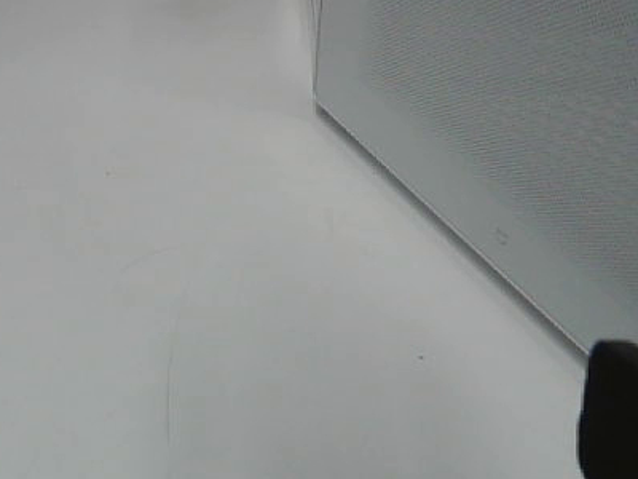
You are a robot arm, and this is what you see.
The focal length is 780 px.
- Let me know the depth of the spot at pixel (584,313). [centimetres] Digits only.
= 41.5
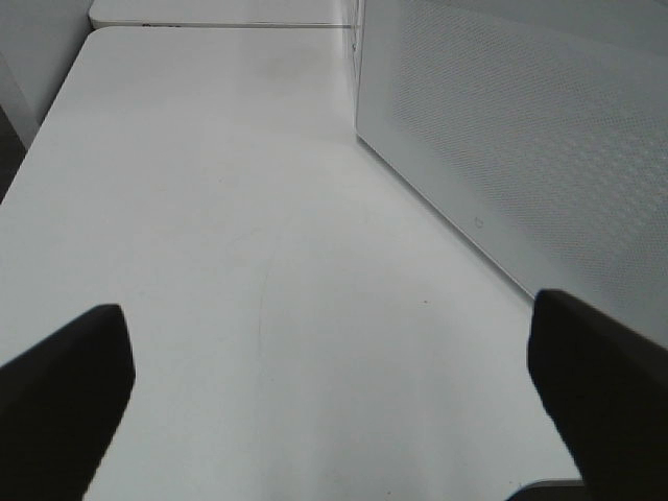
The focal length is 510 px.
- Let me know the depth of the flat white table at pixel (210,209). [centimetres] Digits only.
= 48.6
